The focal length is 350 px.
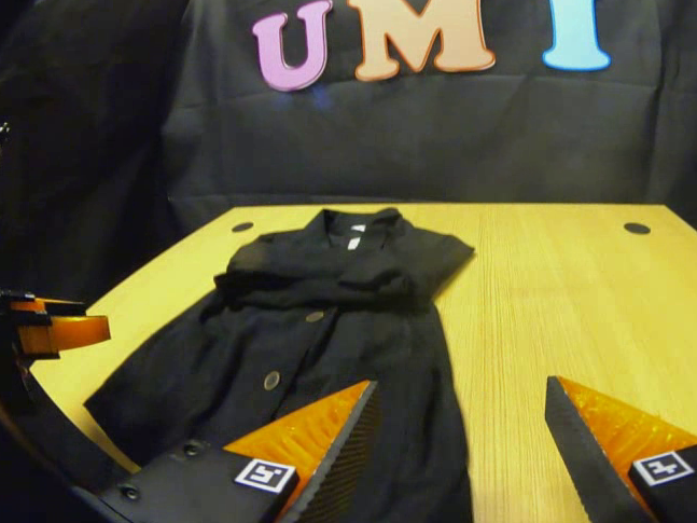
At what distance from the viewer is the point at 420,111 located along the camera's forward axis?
0.814 meters

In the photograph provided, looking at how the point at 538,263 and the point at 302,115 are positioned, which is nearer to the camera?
the point at 538,263

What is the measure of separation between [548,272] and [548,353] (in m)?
0.189

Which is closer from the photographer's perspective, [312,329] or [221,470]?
[221,470]

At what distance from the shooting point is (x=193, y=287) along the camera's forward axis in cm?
54.0

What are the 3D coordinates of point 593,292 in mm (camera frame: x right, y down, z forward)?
(305, 46, 371)

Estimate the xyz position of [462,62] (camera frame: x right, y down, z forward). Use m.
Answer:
(0.238, -0.550, 0.705)

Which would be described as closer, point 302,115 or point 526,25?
point 526,25

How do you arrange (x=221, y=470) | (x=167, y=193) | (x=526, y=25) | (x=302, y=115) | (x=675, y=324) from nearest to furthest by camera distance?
(x=221, y=470), (x=675, y=324), (x=526, y=25), (x=302, y=115), (x=167, y=193)

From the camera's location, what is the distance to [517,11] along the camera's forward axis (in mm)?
575

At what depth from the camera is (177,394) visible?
301 mm

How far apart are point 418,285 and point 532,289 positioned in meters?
0.148

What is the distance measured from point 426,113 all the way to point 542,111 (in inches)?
11.34

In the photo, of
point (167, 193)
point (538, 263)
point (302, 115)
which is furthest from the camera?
point (167, 193)

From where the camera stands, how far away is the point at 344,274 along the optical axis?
1.385 feet

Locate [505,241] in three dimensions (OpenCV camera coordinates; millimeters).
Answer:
(263, -41, 556)

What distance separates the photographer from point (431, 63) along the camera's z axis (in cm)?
74.1

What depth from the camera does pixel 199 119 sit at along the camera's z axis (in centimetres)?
112.2

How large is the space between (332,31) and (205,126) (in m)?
0.583

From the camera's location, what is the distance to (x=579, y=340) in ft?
0.981

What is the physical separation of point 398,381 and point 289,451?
0.711 feet

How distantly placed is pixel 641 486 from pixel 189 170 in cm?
146.8

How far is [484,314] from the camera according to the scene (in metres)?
0.379
